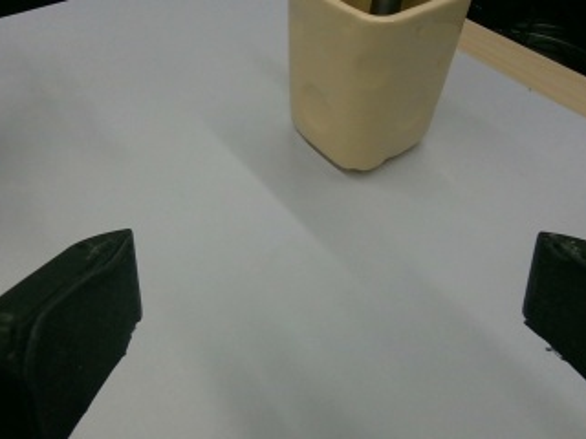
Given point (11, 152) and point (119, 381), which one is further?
point (11, 152)

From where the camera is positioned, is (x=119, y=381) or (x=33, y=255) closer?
(x=119, y=381)

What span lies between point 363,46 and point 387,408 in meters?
0.177

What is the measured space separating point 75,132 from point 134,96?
0.059 meters

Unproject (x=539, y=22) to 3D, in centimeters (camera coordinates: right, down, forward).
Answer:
(106.2, -85.0, 168.8)

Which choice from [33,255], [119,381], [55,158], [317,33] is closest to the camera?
[119,381]

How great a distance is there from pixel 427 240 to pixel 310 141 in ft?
0.355

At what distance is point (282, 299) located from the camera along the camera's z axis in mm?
221

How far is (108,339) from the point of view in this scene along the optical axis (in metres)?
0.073

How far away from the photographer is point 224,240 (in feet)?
0.809

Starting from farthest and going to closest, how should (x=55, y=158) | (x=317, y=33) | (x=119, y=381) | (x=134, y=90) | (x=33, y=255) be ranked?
(x=134, y=90), (x=55, y=158), (x=33, y=255), (x=317, y=33), (x=119, y=381)

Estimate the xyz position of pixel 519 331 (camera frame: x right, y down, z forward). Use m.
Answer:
(0.119, 0.059, 0.207)

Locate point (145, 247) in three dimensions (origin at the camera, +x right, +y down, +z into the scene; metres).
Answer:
(-0.090, 0.017, 0.244)

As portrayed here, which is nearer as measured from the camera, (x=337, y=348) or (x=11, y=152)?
(x=337, y=348)

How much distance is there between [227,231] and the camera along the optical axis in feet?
0.822

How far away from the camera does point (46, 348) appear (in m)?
0.057

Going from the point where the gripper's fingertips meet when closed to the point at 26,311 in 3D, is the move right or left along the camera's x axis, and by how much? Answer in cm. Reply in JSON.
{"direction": "left", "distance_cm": 4.8}

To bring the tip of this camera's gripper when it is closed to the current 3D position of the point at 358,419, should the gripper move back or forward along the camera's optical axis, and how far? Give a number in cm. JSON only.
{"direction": "forward", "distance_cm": 7.0}

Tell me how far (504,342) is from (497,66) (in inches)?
12.32

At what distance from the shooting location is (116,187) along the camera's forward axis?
27.6 cm

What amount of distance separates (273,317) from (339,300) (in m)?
0.037

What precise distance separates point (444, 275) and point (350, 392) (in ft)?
0.286

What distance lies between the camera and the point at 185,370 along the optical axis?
0.198m

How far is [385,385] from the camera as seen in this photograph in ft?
0.630

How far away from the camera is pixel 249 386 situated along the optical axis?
0.192m

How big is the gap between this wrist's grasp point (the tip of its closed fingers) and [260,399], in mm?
113

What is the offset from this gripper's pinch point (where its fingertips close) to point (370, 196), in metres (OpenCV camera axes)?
(0.042, -0.022, 0.154)
